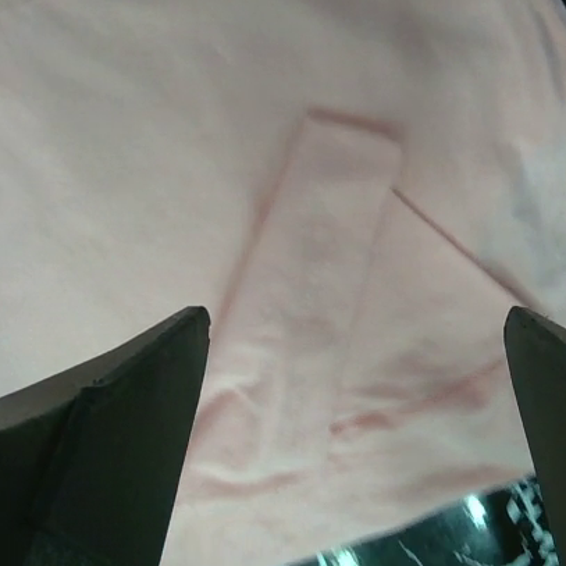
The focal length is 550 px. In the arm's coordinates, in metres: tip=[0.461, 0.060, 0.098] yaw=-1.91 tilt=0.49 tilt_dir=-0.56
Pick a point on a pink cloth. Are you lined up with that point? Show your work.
Pink cloth: pixel (342, 130)
Where the gripper would land: (334, 222)
Offset right in the picture ~ 0.004 m
Offset up in the picture ~ 0.039 m
Picture right, in the arm's axes = (cos(yaw), sin(yaw)) = (cos(-1.91), sin(-1.91)) = (-0.333, -0.943)
Picture up, in the arm's axes = (-sin(yaw), cos(yaw)) = (0.943, -0.333)
Move = offset right * picture right + offset up * picture up = 0.004 * (-0.333, -0.943) + 0.039 * (0.943, -0.333) = (0.035, -0.017) m
Target = tip + move = (0.461, 0.060) + (0.035, -0.017) = (0.496, 0.043) m
Distance to move = sqrt(0.035**2 + (-0.017)**2) = 0.039 m
Lined up (within 0.02 m)? 0.039 >= 0.02, so no
